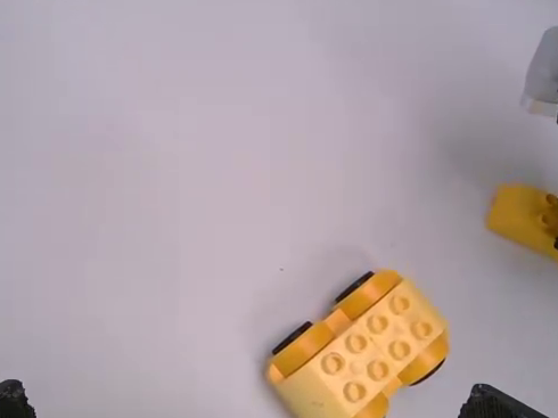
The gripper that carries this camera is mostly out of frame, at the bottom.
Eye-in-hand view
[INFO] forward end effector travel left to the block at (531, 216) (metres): 0.190
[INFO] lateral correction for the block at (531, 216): right
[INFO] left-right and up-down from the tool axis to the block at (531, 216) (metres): 0.183 to the right, 0.034 down
